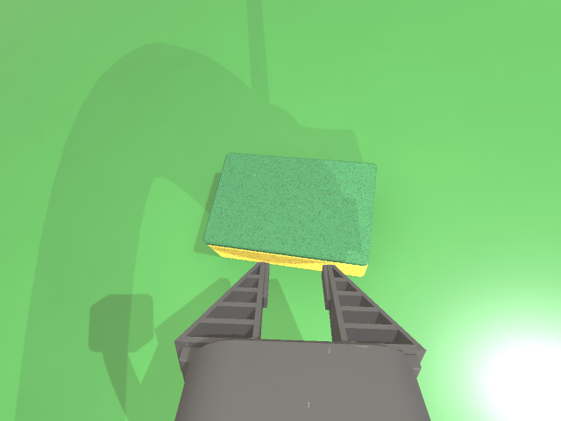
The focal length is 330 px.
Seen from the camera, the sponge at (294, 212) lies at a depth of 22 cm.
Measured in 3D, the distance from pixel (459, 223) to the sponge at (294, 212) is 12 cm.
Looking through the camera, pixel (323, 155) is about 28 cm away.
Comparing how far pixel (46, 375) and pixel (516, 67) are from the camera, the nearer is pixel (46, 375).
